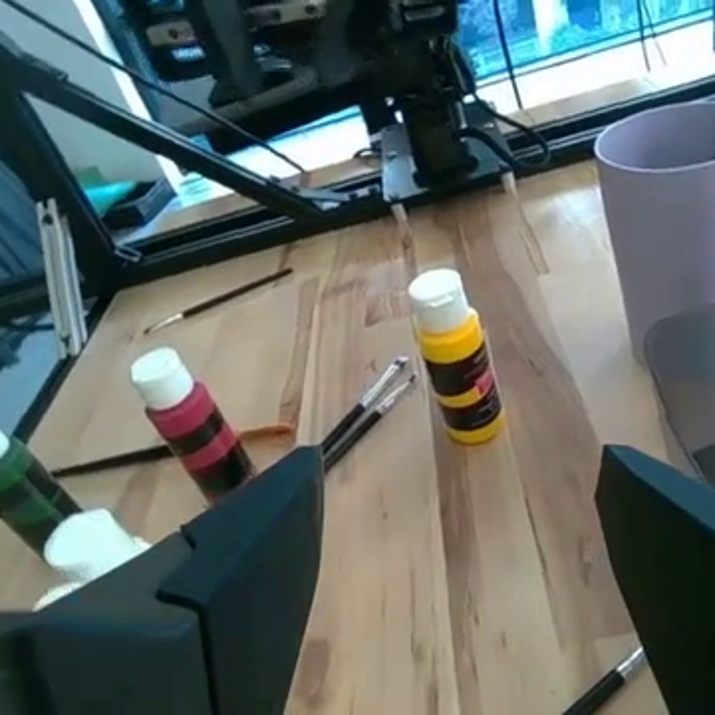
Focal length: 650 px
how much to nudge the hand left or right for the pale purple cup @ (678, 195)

right 10.6 centimetres

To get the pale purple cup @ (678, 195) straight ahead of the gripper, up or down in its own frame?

up

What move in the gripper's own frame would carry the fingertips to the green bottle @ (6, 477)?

left 22.5 centimetres, down 12.3 centimetres and forward 19.8 centimetres

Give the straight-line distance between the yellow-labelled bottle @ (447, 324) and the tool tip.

about 20.7 centimetres

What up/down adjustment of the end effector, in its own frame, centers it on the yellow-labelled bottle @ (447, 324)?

down 4.0 centimetres

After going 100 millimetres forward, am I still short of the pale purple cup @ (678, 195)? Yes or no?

yes

